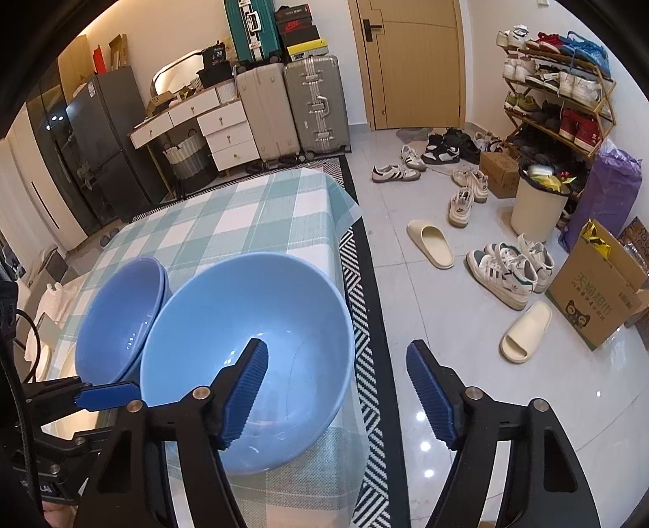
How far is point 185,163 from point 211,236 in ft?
5.685

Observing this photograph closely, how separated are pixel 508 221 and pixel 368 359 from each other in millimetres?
945

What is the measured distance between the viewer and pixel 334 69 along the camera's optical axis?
116.3cm

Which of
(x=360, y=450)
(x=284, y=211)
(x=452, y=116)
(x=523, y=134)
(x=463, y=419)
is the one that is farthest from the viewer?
(x=452, y=116)

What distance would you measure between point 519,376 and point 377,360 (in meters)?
0.453

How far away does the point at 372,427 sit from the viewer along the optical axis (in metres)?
0.559

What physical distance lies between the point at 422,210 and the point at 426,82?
62.29 inches

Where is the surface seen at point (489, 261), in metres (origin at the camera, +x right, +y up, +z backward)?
(0.541, 0.072, -0.761)

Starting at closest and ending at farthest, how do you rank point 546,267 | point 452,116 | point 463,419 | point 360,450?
1. point 463,419
2. point 360,450
3. point 546,267
4. point 452,116

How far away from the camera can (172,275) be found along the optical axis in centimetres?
35.5

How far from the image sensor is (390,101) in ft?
5.776

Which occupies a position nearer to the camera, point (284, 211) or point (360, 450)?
point (360, 450)

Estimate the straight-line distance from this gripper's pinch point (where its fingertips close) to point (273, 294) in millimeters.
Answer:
108

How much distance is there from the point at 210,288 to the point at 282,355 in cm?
9.1

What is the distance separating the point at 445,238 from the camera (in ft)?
3.138

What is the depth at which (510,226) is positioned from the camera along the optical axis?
95.1 cm

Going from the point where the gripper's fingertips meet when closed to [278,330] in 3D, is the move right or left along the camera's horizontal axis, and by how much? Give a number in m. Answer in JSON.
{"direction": "left", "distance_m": 0.055}

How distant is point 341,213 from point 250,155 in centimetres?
151.0

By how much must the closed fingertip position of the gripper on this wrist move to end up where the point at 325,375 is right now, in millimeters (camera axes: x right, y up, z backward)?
(-9, -37, -58)

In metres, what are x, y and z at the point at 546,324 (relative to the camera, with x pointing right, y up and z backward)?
(0.705, -0.143, -0.605)

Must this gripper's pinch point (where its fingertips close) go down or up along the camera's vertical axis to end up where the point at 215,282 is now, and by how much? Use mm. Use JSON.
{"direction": "up", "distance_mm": 36}

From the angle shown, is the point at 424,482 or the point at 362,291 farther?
the point at 362,291

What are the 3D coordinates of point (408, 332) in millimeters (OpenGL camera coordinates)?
(222, -154, -731)

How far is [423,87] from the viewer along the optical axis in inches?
64.53

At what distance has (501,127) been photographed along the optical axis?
138.6 cm

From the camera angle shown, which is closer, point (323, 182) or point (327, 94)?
point (323, 182)

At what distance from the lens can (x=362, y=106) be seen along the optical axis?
5.932 feet
